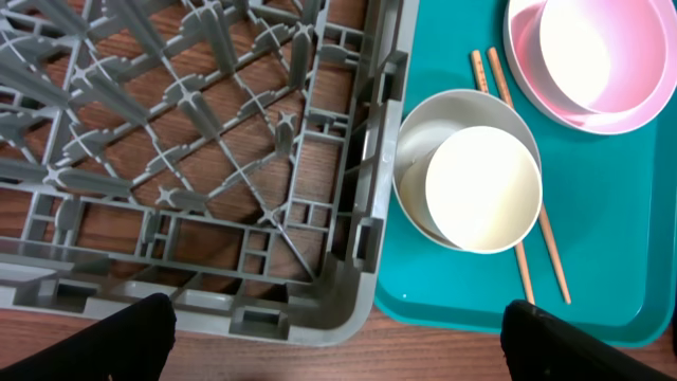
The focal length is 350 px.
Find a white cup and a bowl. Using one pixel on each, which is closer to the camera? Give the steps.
White cup: pixel (471, 185), depth ≈ 20.8 cm
Bowl: pixel (455, 110), depth ≈ 26.6 cm
Comparison: 20.8 < 26.6
Closer: white cup
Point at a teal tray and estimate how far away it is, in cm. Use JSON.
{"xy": [447, 289], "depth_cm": 29.0}
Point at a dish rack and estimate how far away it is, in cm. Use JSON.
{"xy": [65, 278], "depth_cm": 17.5}
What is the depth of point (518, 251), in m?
0.30
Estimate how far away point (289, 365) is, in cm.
26.7
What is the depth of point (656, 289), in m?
0.32
